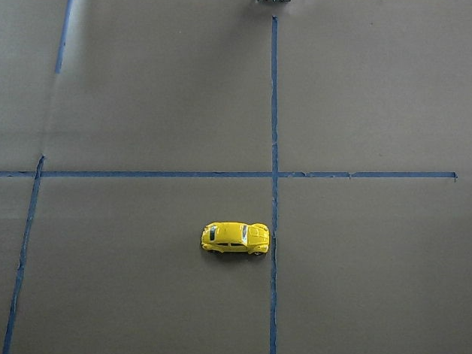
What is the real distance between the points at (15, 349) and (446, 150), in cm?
76.9
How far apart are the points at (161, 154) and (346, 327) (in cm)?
42.8
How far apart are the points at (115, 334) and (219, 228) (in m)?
0.224
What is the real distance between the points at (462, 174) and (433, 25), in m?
0.327
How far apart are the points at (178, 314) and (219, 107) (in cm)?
38.0
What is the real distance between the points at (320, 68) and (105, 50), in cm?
40.4
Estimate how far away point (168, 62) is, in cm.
98.3
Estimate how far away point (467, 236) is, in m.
0.863
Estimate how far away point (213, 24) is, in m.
1.016
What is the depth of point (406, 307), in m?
0.819
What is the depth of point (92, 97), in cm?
94.8
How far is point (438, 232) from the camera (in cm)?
86.5
